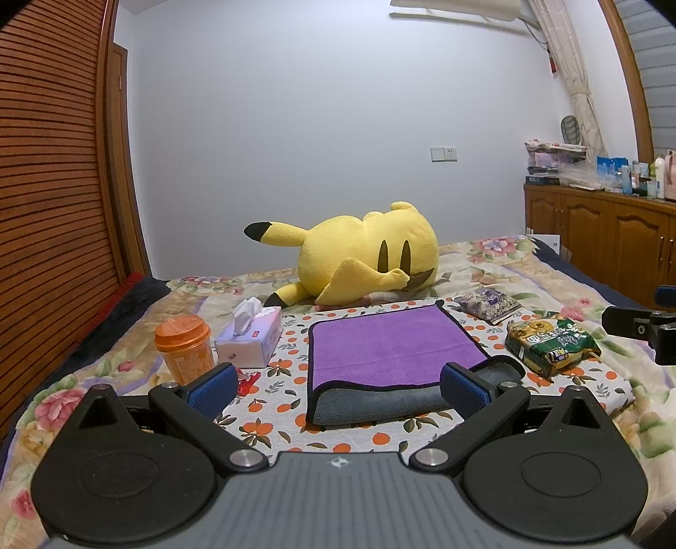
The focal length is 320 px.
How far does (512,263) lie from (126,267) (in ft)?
4.324

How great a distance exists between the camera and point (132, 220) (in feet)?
5.394

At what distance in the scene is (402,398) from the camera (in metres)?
0.386

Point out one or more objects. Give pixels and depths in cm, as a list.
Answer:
- orange-print cloth (279, 412): 40.9 cm
- purple snack bag (486, 302): 61.7 cm
- orange cup (184, 349): 36.3 cm
- green snack bag (549, 344): 40.8 cm
- purple towel (391, 344): 55.6 cm
- yellow plush toy (363, 256): 79.6 cm

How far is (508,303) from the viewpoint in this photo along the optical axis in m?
0.617

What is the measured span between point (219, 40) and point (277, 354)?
2019 mm

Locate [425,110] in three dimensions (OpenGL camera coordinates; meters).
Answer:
(0.512, 1.113, -1.641)

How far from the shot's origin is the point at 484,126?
166.8cm

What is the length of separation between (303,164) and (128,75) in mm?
1493

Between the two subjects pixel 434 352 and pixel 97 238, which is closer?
pixel 434 352

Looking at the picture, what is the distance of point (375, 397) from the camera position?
1.269 feet

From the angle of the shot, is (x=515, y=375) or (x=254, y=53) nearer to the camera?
(x=515, y=375)

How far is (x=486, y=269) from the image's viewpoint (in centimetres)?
94.7

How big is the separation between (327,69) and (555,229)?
1677 millimetres

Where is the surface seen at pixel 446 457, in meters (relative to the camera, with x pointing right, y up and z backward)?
(0.023, -0.036, -0.059)

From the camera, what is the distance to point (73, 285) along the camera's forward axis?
2.019ft

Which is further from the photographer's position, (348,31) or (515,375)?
(348,31)

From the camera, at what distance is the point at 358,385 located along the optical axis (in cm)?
39.8
